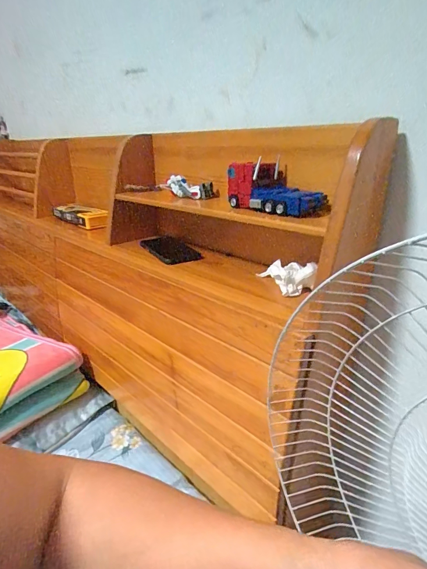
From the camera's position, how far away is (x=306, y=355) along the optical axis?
426mm

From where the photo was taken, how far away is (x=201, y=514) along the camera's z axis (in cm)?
23.1

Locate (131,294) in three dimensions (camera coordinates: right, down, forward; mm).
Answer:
(-163, 20, 677)

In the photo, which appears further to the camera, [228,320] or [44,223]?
[44,223]

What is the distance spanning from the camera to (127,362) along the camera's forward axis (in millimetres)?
724

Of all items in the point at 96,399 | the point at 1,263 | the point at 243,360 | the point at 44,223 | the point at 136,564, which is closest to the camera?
the point at 136,564

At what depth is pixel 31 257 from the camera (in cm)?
105.0

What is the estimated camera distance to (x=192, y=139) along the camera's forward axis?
0.659 m

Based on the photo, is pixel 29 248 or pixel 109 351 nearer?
pixel 109 351

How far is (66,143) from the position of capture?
3.305 feet

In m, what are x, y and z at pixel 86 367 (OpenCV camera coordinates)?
(-0.312, 0.206, 0.843)

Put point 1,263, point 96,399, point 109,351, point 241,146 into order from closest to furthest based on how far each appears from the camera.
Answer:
point 241,146, point 109,351, point 96,399, point 1,263

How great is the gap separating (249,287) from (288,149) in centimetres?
22.3

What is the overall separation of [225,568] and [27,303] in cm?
139.7

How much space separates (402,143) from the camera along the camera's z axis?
453mm

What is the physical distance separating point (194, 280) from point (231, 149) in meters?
0.244

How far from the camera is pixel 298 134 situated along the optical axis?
51.2 centimetres

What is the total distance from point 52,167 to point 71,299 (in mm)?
507

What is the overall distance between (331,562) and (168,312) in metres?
0.443

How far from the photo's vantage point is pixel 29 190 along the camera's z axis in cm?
121.1

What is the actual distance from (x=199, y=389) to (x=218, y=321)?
0.451ft

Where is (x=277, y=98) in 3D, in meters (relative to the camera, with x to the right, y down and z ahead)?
(0.133, -0.388, 0.714)

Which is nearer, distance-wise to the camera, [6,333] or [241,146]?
[241,146]
